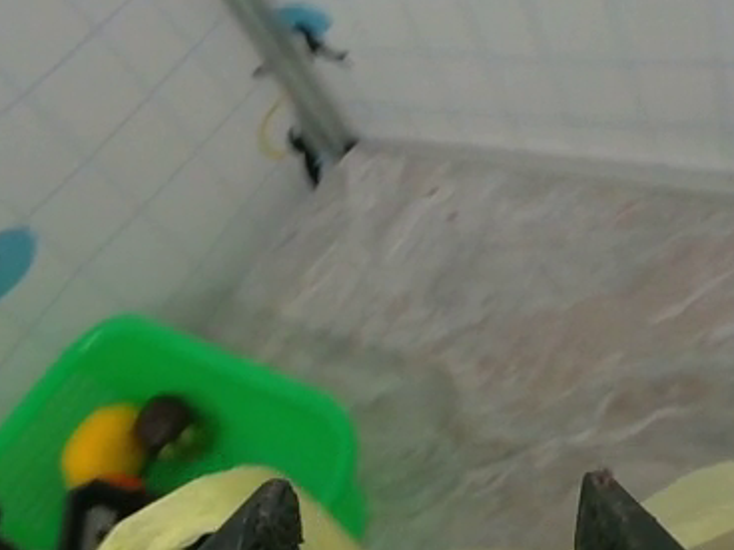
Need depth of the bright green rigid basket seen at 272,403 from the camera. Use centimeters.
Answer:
61.9 centimeters
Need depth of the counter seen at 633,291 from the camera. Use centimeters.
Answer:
62.1 centimeters
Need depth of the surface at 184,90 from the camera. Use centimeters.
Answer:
83.5 centimeters
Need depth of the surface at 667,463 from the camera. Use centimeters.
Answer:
52.1 centimeters
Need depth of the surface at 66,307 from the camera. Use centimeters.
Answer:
79.0 centimeters
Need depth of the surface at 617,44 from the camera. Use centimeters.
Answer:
62.8 centimeters
